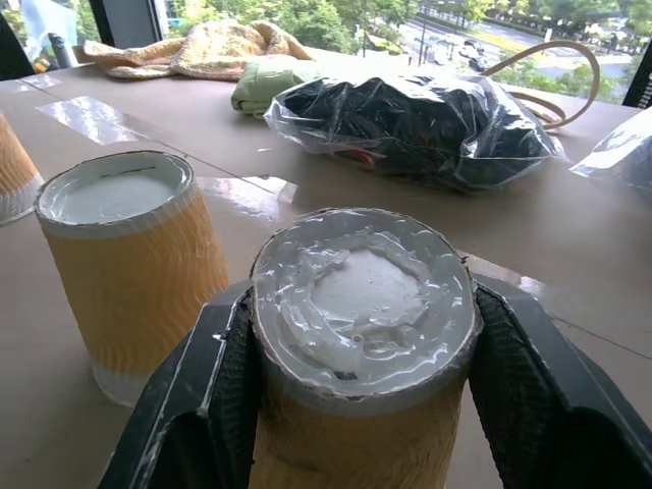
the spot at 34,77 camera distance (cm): 56
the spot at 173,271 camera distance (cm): 15
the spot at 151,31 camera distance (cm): 121
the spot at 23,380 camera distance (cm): 18
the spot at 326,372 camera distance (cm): 7
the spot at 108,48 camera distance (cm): 58
